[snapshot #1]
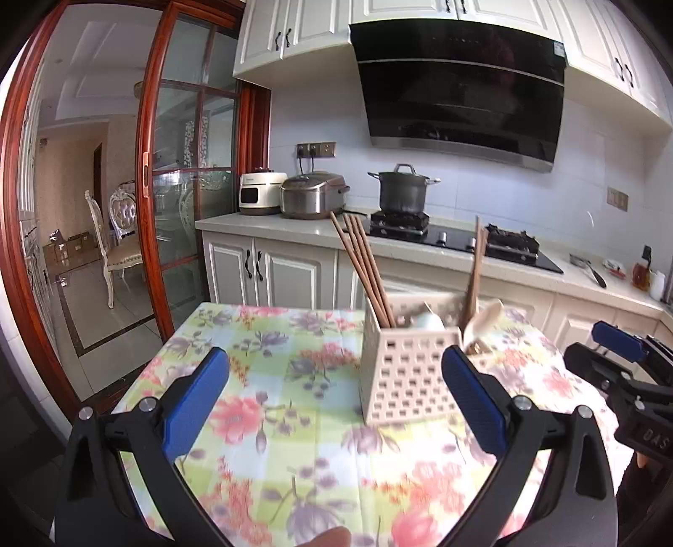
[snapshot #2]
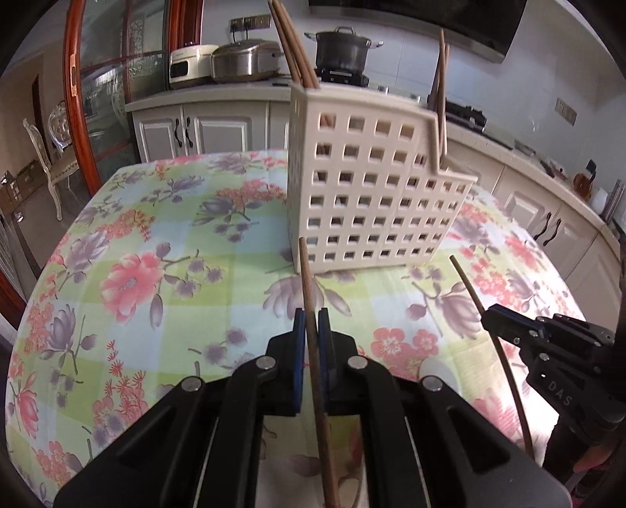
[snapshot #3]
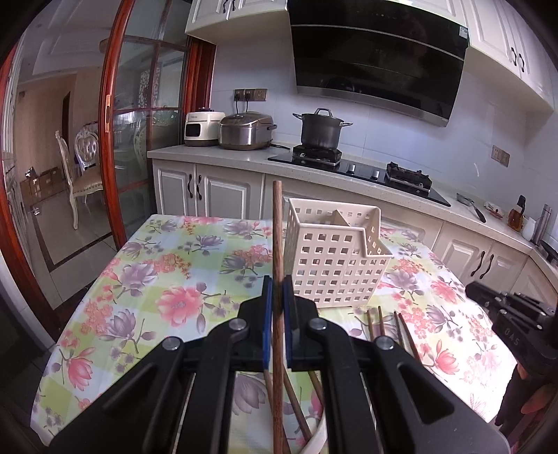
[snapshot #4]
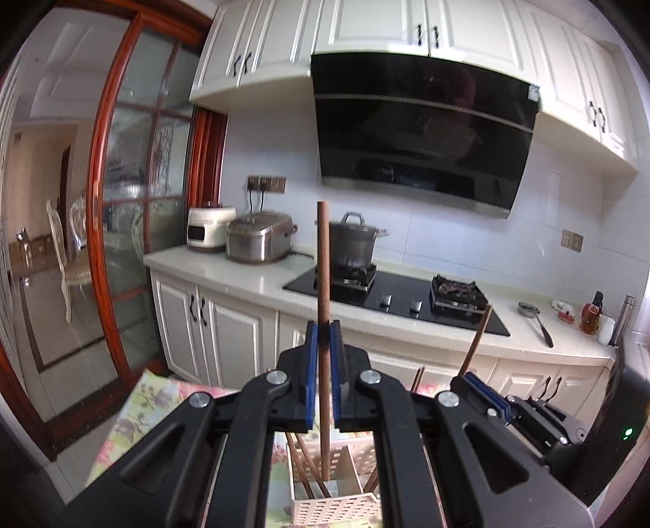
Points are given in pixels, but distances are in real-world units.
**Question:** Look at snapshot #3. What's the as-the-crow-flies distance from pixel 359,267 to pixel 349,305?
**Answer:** 8 cm

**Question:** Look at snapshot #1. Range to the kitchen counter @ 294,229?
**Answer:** 95 cm

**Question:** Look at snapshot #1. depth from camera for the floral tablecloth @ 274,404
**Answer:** 31 cm

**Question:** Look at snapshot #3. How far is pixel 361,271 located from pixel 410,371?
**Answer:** 25 cm

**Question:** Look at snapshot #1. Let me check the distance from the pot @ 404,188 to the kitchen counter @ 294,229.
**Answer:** 44 cm

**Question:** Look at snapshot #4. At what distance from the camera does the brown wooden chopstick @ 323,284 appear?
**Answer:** 13 cm

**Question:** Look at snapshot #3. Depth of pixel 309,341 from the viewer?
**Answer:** 7 cm

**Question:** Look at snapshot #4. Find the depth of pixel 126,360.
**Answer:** 102 cm

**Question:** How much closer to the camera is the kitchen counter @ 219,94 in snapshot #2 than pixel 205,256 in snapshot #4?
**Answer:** 51 cm

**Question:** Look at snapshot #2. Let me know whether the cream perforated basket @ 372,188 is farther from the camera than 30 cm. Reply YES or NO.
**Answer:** NO

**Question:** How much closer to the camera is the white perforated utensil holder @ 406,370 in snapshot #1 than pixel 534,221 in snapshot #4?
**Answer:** 68 cm

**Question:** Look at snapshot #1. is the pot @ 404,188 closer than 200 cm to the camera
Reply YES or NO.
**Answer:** YES

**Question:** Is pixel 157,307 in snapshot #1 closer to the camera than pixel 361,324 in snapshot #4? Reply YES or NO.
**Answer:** NO

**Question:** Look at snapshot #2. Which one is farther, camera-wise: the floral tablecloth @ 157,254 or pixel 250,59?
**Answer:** pixel 250,59

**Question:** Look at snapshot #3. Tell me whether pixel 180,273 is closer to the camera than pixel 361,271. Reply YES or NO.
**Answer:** NO

